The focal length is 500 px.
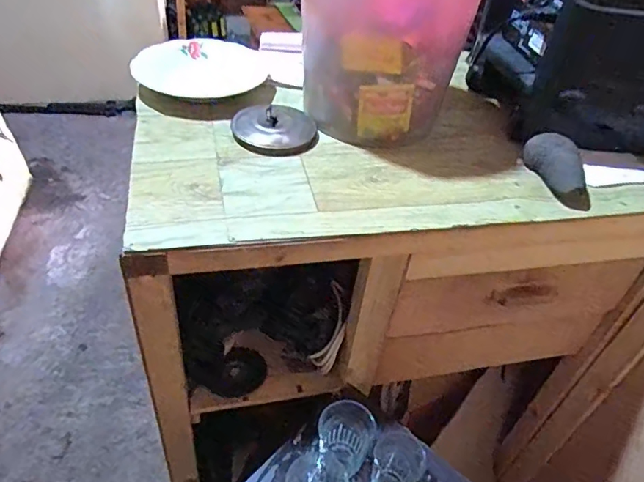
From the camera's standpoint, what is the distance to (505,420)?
3.805 ft

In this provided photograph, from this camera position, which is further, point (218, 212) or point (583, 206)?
point (583, 206)

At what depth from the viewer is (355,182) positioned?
66.8cm

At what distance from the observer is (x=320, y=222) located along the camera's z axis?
600 millimetres

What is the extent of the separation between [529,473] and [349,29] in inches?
39.40

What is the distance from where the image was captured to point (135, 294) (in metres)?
0.576

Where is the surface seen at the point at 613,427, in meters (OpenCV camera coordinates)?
(0.537, 0.344, 0.927)

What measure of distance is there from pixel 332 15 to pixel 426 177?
0.246 meters

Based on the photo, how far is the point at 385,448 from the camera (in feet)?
2.124

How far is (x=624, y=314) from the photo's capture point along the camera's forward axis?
84.7cm

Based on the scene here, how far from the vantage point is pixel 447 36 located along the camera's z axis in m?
0.669

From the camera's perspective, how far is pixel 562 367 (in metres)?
1.004

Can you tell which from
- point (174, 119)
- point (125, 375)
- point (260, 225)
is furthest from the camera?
point (125, 375)

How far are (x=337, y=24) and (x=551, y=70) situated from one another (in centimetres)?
31.0

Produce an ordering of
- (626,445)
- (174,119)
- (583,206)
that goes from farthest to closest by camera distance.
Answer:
(626,445), (174,119), (583,206)

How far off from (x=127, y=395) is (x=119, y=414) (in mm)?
66

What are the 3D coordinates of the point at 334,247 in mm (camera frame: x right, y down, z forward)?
(15, 8, 603)

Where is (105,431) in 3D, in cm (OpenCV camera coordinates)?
(-63.0, 55.5, 146.3)

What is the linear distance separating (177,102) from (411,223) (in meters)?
0.412

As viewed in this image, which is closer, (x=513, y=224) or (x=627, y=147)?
(x=513, y=224)

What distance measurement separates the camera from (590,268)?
740 mm

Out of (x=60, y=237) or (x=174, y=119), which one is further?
(x=60, y=237)

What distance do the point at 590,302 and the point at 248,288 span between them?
0.565 metres
